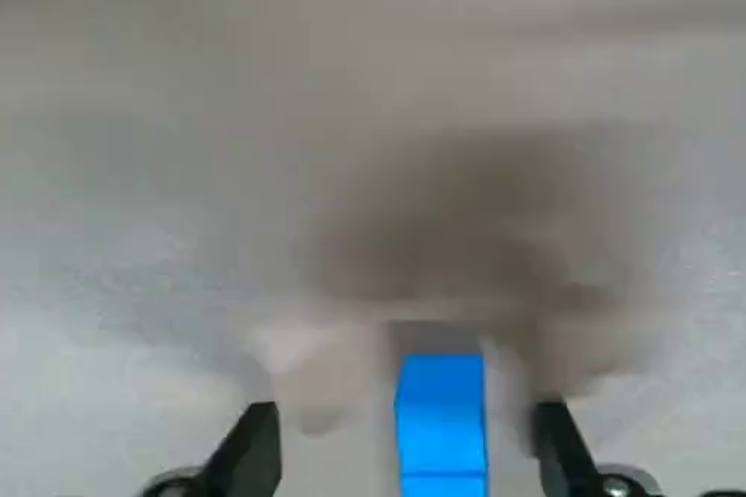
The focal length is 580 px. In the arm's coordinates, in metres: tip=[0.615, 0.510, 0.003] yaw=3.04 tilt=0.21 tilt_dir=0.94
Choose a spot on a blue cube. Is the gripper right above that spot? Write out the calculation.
Blue cube: at (443, 429)
Where the gripper would land: (411, 415)
Offset right in the image ≈ 0.012 m
Offset up in the image ≈ 0.018 m, after correcting for the viewing angle (in raw pixels, the point is below the landing spot)
Image right, in the arm's axes = (cos(yaw), sin(yaw)) = (cos(3.04), sin(3.04)) = (-0.995, 0.101)
Image up, in the arm's axes = (-sin(yaw), cos(yaw)) = (-0.101, -0.995)
Move = offset right × image right + offset up × image up = 0.012 × (-0.995, 0.101) + 0.018 × (-0.101, -0.995) = (-0.014, -0.017) m
New position = tip + move = (0.615, 0.510) + (-0.014, -0.017) = (0.601, 0.493) m
Length of the move = √((-0.014)² + (-0.017)²) = 0.022 m
Lined up (within 0.02 m)? 0.022 ≥ 0.02, so no
